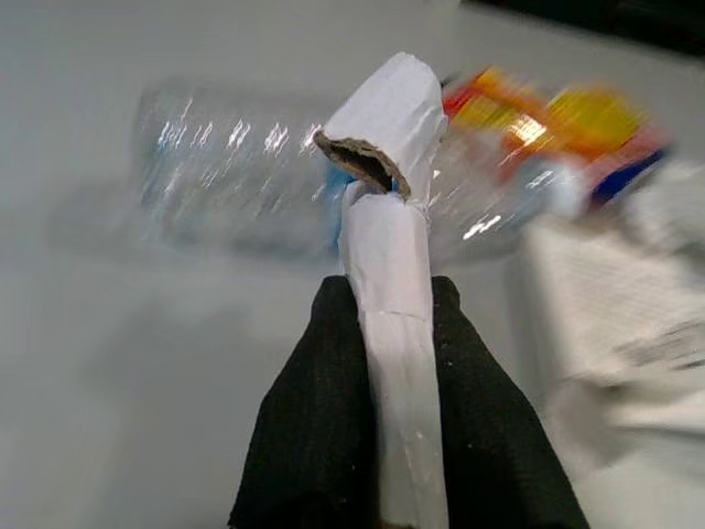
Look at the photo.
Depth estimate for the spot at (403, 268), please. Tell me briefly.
Roughly 0.073 metres.
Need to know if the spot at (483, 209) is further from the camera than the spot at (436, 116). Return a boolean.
true
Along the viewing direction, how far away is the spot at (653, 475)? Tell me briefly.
Around 0.116 metres.
